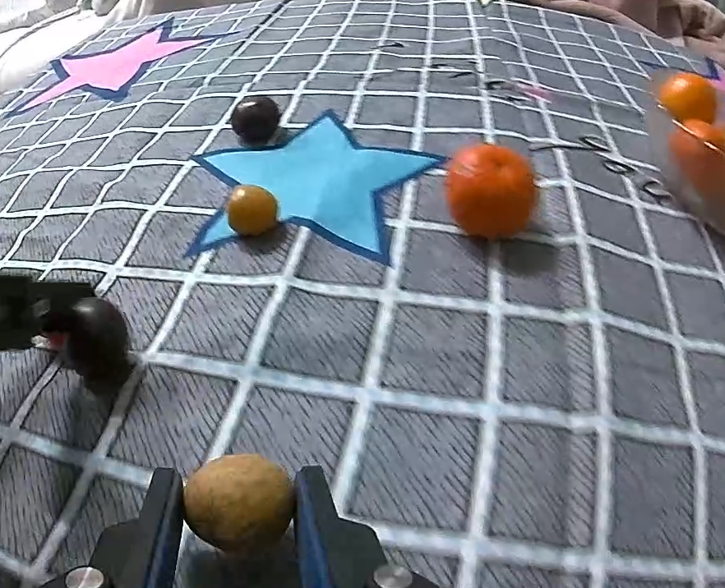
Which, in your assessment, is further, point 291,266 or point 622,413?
point 291,266

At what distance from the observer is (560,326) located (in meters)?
0.172

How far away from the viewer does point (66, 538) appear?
118mm

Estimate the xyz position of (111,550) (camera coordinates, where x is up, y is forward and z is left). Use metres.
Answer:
(-0.045, 0.071, 0.042)

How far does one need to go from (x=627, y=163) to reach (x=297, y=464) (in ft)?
0.794

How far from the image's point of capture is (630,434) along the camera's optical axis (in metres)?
0.142

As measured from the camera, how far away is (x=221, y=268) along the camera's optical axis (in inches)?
7.80

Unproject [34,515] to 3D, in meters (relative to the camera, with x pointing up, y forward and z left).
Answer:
(-0.069, 0.122, 0.100)

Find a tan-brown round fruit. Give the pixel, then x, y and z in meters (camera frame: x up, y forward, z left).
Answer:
(238, 503), at (-0.045, 0.100, 0.025)

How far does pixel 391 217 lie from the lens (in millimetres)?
217

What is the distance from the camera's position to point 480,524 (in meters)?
0.125

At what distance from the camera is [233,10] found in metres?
0.513

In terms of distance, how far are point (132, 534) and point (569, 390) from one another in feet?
0.440

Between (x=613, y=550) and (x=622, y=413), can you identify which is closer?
(x=613, y=550)

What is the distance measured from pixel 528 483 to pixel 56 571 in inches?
5.52

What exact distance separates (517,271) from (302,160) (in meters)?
0.123

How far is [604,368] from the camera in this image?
15.9 centimetres

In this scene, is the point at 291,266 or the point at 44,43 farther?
the point at 44,43
